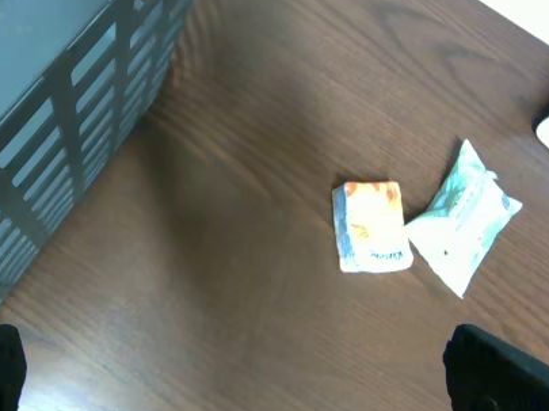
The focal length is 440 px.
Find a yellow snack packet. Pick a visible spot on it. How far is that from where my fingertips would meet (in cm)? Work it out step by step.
Where the fingertips would meet: at (226, 350), depth ≈ 9.5 cm
Yellow snack packet: at (373, 248), depth ≈ 36.2 cm
Forward = object depth - fingertip depth = 36.2 - 9.5 = 26.7 cm
Right of the fingertips ≈ 11.8 cm
Down from the fingertips ≈ 1.0 cm
Total distance = sqrt(forward^2 + right^2 + down^2) = sqrt(26.7^2 + 11.8^2 + 1.0^2) = 29.2 cm
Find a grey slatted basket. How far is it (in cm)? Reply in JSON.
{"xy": [8, 91], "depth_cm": 8.7}
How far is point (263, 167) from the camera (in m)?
0.389
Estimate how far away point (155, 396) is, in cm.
32.0
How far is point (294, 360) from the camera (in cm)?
34.9
